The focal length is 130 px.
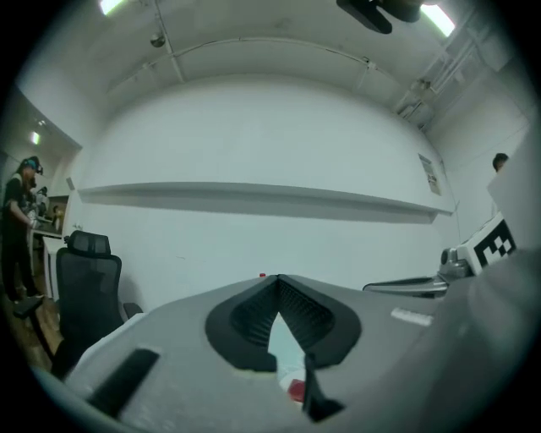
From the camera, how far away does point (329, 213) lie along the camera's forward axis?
93.4 centimetres

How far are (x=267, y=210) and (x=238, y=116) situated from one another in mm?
852

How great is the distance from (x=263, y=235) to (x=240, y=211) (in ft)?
0.773

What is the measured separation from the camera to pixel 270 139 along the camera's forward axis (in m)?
0.865

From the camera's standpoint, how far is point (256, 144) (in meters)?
0.849

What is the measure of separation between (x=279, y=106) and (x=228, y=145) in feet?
2.141

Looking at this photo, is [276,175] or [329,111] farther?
[329,111]

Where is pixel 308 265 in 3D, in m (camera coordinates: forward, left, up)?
(0.837, -0.254, -0.347)

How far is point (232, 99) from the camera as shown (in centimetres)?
97.6

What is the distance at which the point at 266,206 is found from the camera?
0.918 metres

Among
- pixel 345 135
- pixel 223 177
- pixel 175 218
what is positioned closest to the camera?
pixel 223 177

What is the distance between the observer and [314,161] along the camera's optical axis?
84.1 cm

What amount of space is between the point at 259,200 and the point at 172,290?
3.149 feet

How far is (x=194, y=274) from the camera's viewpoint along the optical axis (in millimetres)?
774

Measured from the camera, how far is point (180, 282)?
75.1 cm

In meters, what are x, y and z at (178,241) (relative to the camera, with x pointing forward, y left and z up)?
(0.818, 0.697, -0.195)

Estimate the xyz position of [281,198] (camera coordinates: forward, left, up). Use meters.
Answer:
(0.939, -0.064, 0.127)

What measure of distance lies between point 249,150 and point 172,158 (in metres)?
0.622

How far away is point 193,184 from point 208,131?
471 millimetres

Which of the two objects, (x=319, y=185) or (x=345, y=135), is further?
(x=345, y=135)

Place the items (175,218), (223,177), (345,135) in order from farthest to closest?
(345,135) > (175,218) > (223,177)

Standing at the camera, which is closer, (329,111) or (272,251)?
(272,251)

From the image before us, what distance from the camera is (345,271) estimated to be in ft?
2.745
